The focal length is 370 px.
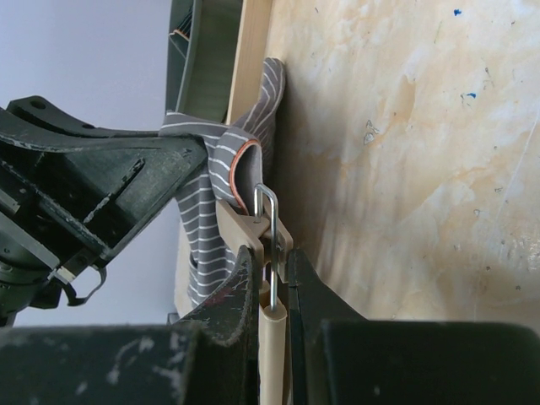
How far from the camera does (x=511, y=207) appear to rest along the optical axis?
0.104 metres

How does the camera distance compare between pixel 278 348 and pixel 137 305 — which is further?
pixel 137 305

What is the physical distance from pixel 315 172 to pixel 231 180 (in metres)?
0.075

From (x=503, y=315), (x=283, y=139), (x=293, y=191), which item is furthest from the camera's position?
(x=283, y=139)

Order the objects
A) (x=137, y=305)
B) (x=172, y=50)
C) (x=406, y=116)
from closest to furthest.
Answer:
(x=406, y=116)
(x=172, y=50)
(x=137, y=305)

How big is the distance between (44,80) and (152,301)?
0.499 metres

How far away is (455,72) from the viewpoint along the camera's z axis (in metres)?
0.128

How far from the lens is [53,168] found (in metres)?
0.197

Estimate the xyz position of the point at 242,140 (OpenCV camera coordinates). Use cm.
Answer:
(-1.2, -2.8, 16.7)

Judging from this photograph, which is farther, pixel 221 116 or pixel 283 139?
pixel 221 116

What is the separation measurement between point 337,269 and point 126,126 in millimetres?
715

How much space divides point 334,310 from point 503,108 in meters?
0.085

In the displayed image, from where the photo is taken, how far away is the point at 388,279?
0.506 ft

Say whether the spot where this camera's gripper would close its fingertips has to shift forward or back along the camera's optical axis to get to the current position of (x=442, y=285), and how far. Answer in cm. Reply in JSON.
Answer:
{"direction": "back", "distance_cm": 2.2}

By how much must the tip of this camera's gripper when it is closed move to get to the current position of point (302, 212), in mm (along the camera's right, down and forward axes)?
(16, -15, 90)

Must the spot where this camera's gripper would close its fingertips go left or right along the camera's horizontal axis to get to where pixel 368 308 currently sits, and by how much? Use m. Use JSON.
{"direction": "right", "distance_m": 0.040}

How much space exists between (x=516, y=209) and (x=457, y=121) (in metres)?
0.039

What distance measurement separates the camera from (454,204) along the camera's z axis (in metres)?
0.125

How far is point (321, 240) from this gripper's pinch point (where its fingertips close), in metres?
0.068

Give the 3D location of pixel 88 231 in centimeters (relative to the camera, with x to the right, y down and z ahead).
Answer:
(-9.6, 1.5, 19.8)

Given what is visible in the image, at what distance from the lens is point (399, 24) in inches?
6.32

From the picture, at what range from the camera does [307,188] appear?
23.5cm

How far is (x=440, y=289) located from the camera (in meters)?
0.127

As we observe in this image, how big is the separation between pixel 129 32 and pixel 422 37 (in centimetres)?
78.8

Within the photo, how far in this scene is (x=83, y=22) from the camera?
755 mm

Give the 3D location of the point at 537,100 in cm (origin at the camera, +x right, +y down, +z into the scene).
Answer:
(7.7, -2.9, 10.0)

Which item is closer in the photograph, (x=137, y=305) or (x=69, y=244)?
(x=69, y=244)
